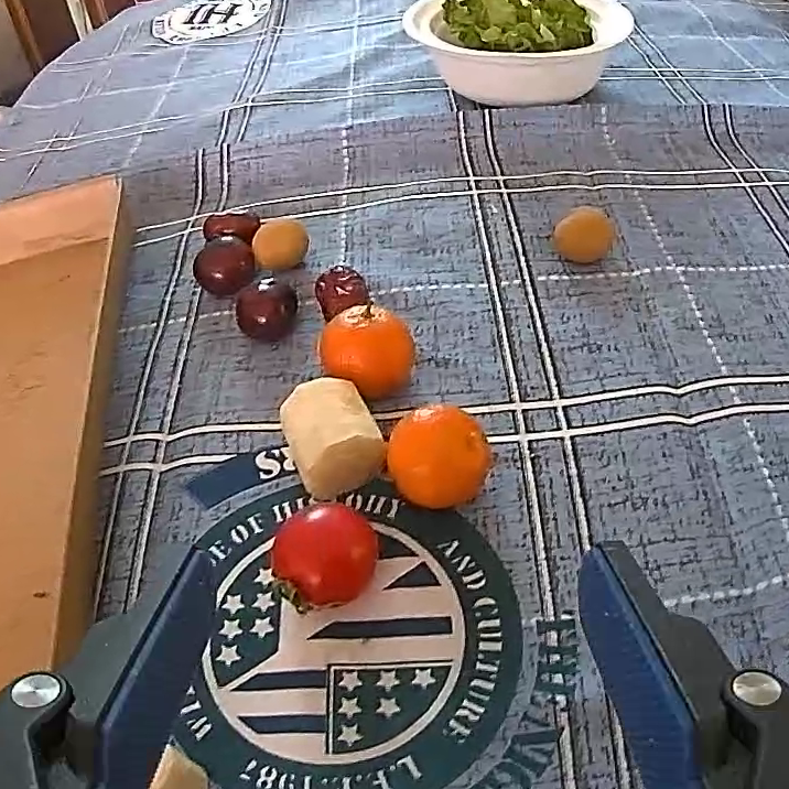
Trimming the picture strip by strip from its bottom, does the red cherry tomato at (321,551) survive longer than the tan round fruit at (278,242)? no
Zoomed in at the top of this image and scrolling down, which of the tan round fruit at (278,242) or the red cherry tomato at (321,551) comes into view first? the tan round fruit
